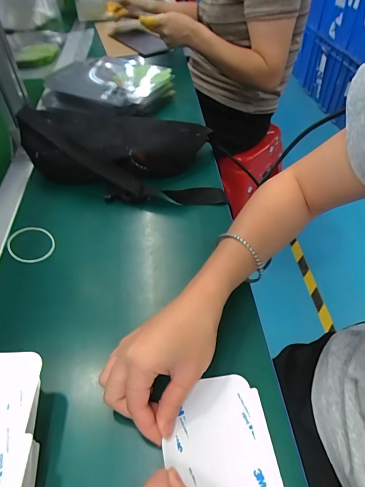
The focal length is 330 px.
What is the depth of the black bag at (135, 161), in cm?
49.3
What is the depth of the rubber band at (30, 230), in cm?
41.7
